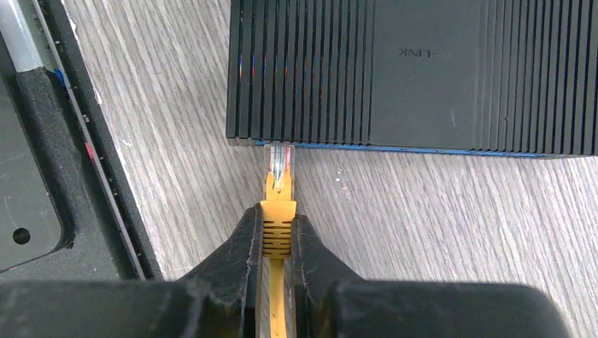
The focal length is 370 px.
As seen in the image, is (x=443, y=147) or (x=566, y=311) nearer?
(x=443, y=147)

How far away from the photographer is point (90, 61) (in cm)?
14.5

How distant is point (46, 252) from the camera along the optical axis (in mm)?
135

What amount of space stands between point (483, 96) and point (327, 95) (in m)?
0.055

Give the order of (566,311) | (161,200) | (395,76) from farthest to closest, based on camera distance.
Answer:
(566,311)
(161,200)
(395,76)

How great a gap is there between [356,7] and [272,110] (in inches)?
1.79

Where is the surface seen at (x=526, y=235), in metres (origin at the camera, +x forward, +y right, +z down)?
(0.166, 0.101, 0.030)

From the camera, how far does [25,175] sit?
0.134 m

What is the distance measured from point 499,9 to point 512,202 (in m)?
0.082

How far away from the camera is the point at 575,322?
16.8cm

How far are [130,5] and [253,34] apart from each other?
6.1cm

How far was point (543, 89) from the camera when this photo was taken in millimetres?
132

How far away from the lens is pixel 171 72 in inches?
5.85

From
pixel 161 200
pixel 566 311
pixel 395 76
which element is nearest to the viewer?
pixel 395 76

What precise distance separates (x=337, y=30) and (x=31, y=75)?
12.0 centimetres

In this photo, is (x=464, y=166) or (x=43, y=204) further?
(x=464, y=166)

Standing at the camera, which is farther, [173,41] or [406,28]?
[173,41]

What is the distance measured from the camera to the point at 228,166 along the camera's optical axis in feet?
0.495

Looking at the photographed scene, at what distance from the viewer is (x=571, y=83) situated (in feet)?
0.439

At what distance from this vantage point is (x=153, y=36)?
148 mm

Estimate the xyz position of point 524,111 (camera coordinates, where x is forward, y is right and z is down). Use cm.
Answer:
(13.1, 7.9, -2.0)

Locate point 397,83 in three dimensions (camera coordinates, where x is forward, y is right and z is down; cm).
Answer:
(12.7, 3.3, -2.9)

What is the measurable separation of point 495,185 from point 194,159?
0.427 feet
